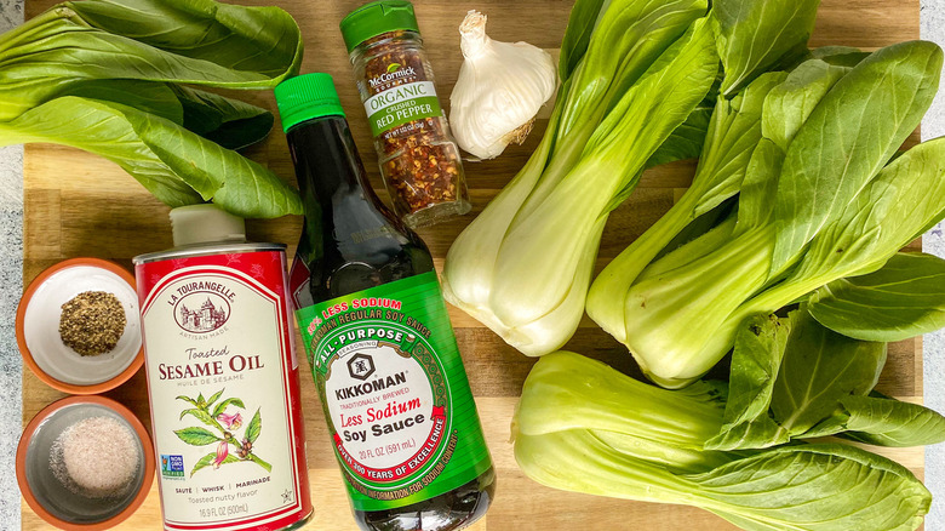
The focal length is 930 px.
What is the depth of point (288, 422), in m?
0.47
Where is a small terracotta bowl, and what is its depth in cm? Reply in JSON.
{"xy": [47, 327], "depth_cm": 50.1}
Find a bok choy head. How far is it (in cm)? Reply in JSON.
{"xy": [803, 213], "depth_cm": 43.1}
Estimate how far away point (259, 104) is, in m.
0.53
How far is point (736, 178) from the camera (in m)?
0.47
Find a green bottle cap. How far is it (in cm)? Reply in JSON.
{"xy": [307, 98], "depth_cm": 44.9}
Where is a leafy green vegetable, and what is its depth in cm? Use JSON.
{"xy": [696, 199], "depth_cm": 48.2}
